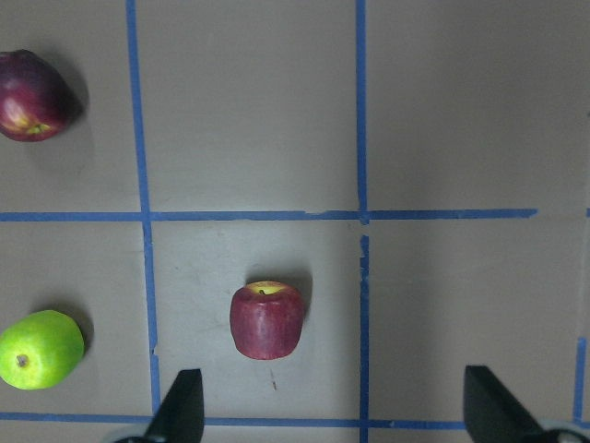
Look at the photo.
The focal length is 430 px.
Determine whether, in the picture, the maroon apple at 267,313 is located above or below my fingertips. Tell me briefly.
The maroon apple at 267,313 appears above the fingertips in the picture.

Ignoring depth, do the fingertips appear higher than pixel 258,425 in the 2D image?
Yes.

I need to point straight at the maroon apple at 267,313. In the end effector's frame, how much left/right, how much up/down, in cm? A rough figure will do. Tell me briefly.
You'd move 4 centimetres left and 6 centimetres down.

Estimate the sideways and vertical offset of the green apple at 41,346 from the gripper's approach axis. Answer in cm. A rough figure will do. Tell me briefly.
Move 27 centimetres left and 10 centimetres down.

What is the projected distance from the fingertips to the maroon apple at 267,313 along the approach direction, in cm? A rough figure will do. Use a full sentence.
In the gripper's forward direction, the gap from the tips to the maroon apple at 267,313 measures 24 centimetres.

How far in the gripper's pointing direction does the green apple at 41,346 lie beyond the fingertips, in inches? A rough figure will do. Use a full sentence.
The green apple at 41,346 lies ahead of the gripper tips, along the gripper axis, by 10 inches.

